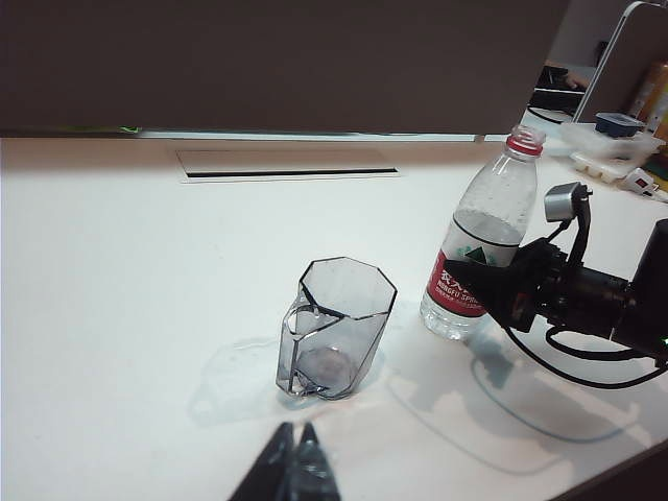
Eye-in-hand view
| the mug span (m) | 0.122 |
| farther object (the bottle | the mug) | bottle |
